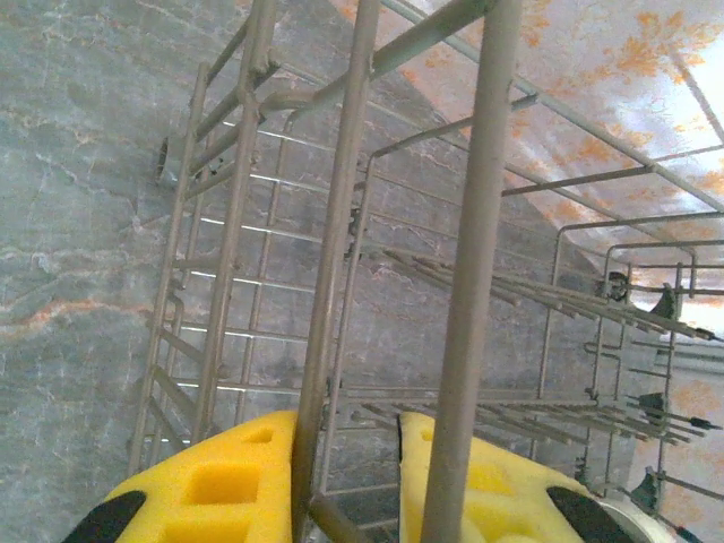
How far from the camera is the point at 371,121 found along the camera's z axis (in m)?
0.344

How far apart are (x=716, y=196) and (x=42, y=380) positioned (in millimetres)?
489

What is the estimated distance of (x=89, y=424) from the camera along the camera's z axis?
9.43 inches

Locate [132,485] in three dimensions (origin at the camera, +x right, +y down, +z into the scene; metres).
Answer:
(-0.034, 0.032, 0.067)

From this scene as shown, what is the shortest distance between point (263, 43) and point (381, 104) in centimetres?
24.4

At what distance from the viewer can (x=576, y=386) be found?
0.495 meters

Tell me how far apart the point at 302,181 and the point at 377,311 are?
4.47 inches

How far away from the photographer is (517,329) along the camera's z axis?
438 mm

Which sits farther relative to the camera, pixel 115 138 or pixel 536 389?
pixel 536 389

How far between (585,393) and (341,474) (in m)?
0.325

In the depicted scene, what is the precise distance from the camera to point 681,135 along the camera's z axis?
320 mm

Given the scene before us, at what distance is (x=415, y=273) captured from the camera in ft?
1.188

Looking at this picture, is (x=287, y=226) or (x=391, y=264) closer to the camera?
(x=287, y=226)

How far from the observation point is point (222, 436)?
3.10 inches

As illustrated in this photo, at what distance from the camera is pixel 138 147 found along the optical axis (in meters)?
0.254

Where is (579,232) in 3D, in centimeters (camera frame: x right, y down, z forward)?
(24.9, -4.5, 49.4)

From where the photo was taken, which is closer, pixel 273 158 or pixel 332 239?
pixel 332 239

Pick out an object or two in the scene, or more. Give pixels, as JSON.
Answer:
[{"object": "upright rack wire", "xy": [322, 339]}]
